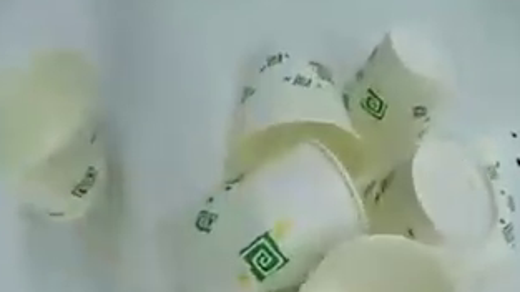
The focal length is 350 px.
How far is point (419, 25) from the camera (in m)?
0.342
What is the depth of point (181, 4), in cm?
27.8
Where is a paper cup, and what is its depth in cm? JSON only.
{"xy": [269, 224], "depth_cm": 14.3}
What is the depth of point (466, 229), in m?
0.139
